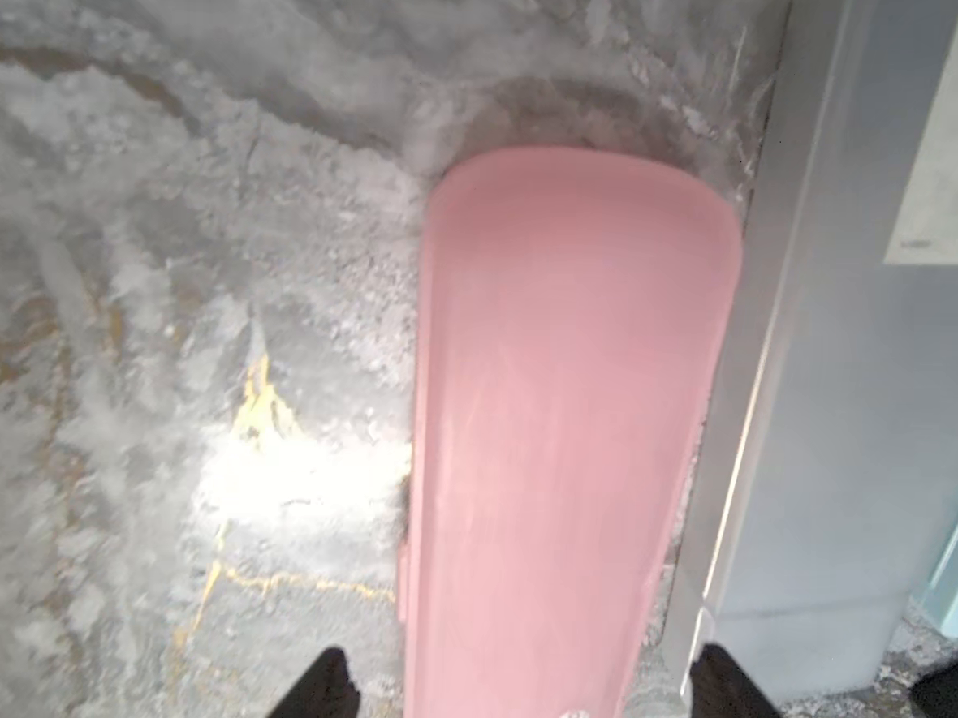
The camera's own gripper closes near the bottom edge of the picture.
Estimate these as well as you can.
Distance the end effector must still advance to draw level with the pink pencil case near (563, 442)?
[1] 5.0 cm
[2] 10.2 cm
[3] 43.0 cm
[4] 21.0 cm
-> 1
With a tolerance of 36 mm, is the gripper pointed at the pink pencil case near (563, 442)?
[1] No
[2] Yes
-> 2
